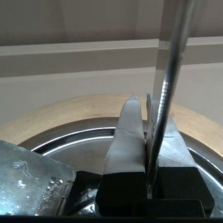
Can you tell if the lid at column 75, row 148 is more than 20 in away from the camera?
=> nope
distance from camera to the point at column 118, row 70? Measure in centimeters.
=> 24.4 cm
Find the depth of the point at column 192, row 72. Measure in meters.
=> 0.241 m
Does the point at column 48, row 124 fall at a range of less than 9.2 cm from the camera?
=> nope
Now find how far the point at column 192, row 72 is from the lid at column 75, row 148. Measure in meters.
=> 0.167 m
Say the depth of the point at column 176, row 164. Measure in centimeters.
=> 8.1 cm
